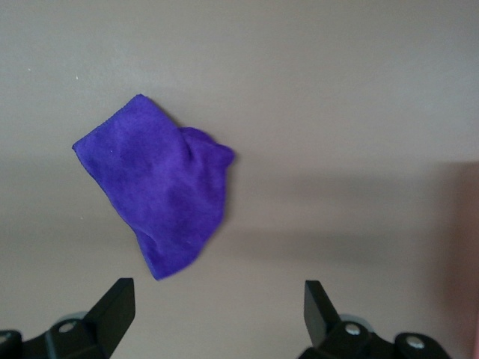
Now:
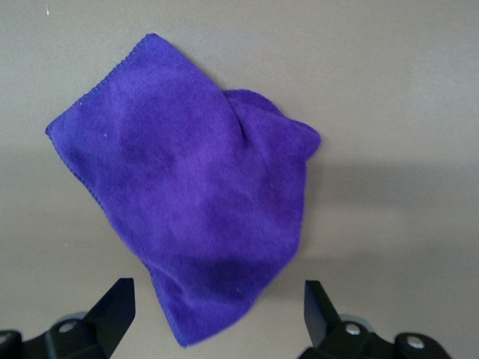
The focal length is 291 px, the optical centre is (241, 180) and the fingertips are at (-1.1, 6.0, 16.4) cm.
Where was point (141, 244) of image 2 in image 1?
[131, 216]
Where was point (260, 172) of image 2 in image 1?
[198, 173]
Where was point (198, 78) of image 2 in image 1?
[165, 121]
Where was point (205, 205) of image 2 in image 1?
[169, 191]
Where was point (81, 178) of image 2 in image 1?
[93, 176]
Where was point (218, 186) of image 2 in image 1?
[176, 181]
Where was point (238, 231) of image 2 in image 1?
[187, 206]
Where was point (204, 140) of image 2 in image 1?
[168, 156]
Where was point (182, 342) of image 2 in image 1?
[157, 277]
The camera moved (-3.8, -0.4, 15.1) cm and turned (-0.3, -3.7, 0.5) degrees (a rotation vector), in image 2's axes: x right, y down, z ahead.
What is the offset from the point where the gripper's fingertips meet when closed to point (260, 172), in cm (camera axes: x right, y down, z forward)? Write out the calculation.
Same point in image 1: (198, 173)
Lens distortion: small
With the camera's turn undone = (198, 173) rotated by (0.3, 3.7, -0.5) degrees = (217, 172)
Shift in x = 217 - 260 = -43 px
Pixels from centre = 217 - 241 = -24 px
Depth = (focal length * move right - pixels from centre * move ahead) / shift = (291 * (-3.8) - (-24) * 15.1) / (-43) = (-1105.8 - (-362.4)) / (-43) = -743.4 / (-43) = 17.3 cm
Right of the camera = (x - centre x) * depth / focal length = (260 - 241) * 17.3 / 291 = 1.1 cm
Down from the camera = (y - centre y) * depth / focal length = (172 - 180) * 17.3 / 291 = -0.5 cm
Offset = (right, down, depth) - fingertips = (1.1, -0.5, 17.3) - (-1.1, 6.0, 16.4) = (2.2, -6.5, 0.9) cm
If I closed now, would that point be between the fingertips? no
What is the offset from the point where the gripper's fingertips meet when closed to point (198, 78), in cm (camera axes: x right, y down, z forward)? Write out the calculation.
Same point in image 1: (165, 121)
Lens distortion: small
With the camera's turn undone = (165, 121) rotated by (0.3, 3.7, -0.5) degrees = (184, 121)
Shift in y = 121 - 78 = 43 px
Pixels from centre = 121 - 180 = -59 px
Depth = (focal length * move down - pixels from centre * move ahead) / shift = (291 * (-0.4) - (-59) * 15.1) / 43 = (-116.4 - (-890.9)) / 43 = 774.5 / 43 = 18.0 cm
Right of the camera = (x - centre x) * depth / focal length = (198 - 241) * 18.0 / 291 = -2.7 cm
Down from the camera = (y - centre y) * depth / focal length = (78 - 180) * 18.0 / 291 = -6.3 cm
Offset = (right, down, depth) - fingertips = (-2.7, -6.3, 18.0) - (-1.1, 6.0, 16.4) = (-1.6, -12.3, 1.6) cm
If I closed now, would that point be between the fingertips? no
